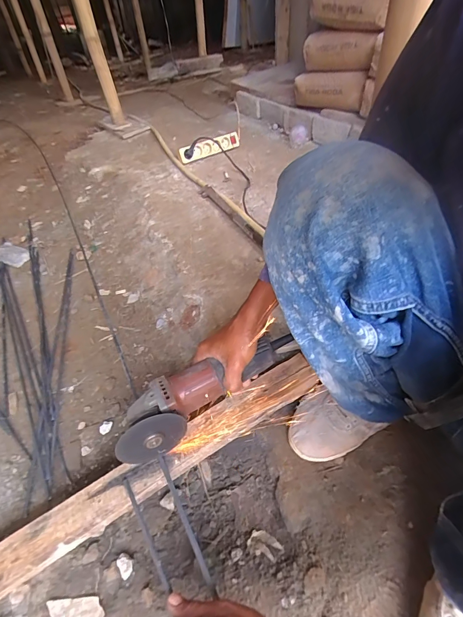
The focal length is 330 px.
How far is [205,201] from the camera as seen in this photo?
1.09 m

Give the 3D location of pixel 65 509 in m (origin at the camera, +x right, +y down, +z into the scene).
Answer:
(-0.239, 0.289, 0.481)

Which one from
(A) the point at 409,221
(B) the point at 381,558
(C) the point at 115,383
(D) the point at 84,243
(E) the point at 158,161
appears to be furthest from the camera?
(E) the point at 158,161

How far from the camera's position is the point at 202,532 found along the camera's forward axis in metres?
0.50

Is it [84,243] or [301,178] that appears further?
[84,243]

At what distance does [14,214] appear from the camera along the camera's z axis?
4.246 feet

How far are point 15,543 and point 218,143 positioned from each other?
134.0 cm

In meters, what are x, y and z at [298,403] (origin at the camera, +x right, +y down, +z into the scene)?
(0.113, 0.158, 0.558)

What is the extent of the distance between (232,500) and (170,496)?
102mm

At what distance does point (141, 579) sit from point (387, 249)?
0.54m

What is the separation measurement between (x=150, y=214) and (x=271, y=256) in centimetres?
83.7

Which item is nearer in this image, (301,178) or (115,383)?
(301,178)

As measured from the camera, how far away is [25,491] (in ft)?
1.90

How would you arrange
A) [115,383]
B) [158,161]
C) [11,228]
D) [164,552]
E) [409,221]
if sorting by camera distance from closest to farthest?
1. [409,221]
2. [164,552]
3. [115,383]
4. [11,228]
5. [158,161]

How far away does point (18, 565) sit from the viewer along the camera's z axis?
1.449ft

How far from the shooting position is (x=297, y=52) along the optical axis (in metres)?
1.80

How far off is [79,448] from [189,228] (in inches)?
24.62

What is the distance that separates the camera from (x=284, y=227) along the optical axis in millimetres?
262

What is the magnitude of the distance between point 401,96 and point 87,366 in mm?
750

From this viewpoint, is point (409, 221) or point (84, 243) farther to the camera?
point (84, 243)

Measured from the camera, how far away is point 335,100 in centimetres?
122.2

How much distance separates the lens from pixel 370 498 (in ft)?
1.60

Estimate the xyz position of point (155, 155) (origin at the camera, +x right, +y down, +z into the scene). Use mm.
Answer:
(-315, -636, 1395)
